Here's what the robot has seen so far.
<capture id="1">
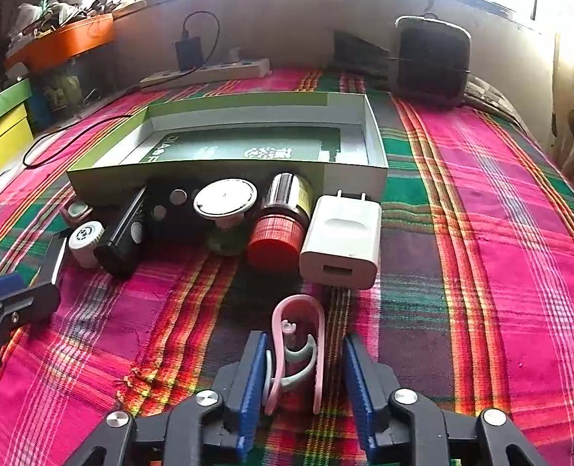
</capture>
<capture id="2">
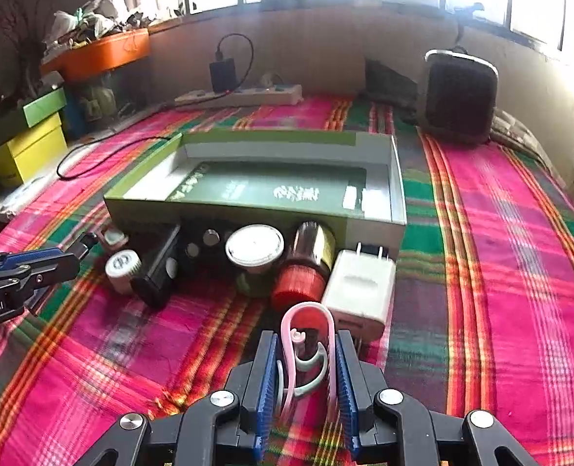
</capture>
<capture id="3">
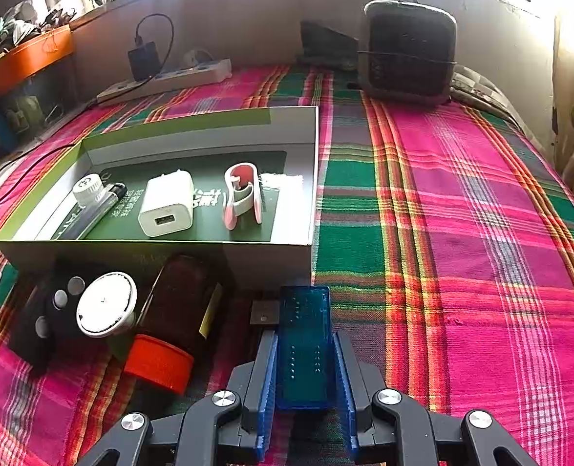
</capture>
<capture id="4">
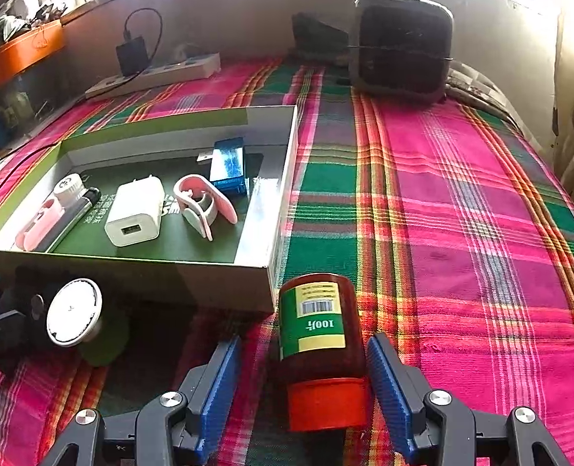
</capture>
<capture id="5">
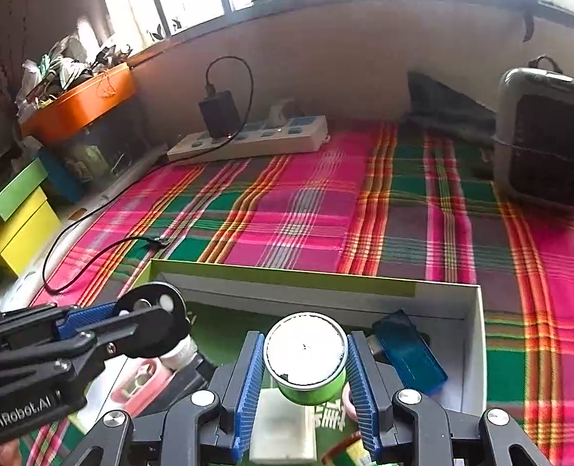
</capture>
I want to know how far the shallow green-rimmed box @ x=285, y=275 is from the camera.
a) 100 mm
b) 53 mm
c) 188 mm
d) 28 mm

c) 188 mm

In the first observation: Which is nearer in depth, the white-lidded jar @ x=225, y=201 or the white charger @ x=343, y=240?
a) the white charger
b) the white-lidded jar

a) the white charger

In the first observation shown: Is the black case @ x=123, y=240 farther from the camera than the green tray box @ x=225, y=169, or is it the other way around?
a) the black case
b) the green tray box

b) the green tray box

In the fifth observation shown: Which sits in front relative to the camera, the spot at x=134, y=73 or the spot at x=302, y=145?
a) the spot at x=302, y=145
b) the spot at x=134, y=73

a) the spot at x=302, y=145

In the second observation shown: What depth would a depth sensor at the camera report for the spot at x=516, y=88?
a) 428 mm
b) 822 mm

a) 428 mm

